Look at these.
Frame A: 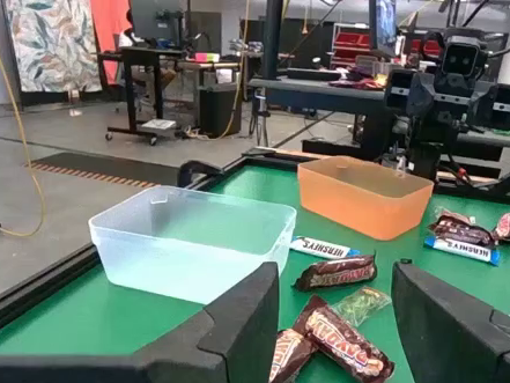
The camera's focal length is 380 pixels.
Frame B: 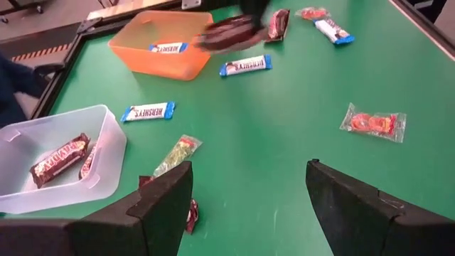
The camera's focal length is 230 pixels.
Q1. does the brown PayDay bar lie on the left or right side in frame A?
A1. right

